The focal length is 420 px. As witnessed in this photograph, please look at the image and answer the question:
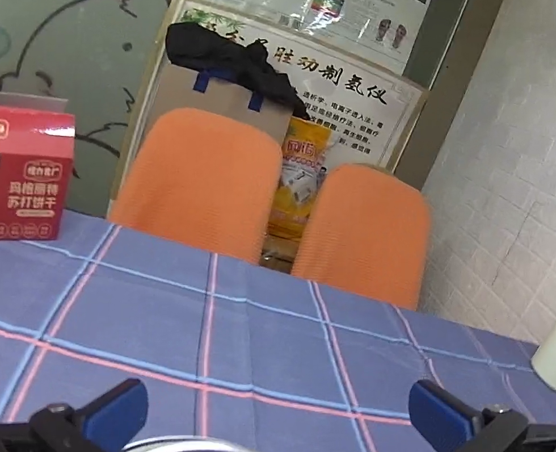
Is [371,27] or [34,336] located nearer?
[34,336]

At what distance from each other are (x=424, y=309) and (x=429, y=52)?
0.925 meters

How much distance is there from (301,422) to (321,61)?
4.266 ft

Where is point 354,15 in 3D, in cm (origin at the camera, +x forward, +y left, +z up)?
(134.4, -26.2, 75.2)

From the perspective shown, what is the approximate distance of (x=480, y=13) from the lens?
1.342m

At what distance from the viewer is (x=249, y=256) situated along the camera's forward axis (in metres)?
0.999

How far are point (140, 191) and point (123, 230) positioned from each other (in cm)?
42.6

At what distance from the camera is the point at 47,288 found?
389mm

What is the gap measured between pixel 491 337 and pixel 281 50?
1126mm

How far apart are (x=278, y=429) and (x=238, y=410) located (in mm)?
38

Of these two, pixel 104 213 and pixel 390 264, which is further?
pixel 104 213

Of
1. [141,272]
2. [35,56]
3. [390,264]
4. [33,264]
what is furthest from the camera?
[35,56]

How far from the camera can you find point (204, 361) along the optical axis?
1.259ft

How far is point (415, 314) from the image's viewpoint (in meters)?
0.680

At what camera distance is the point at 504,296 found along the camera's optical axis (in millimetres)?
975

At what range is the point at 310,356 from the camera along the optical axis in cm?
45.4

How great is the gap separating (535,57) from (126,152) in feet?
4.587

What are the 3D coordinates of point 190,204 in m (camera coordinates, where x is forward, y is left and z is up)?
(0.993, 0.207, 0.053)

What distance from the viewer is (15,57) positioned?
129.5cm

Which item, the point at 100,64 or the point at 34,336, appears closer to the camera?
the point at 34,336

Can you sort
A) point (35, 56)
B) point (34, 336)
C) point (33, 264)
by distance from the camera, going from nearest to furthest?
point (34, 336)
point (33, 264)
point (35, 56)

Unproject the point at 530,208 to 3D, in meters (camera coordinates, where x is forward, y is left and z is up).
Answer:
(0.969, -0.660, 0.064)

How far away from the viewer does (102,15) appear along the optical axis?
1297mm
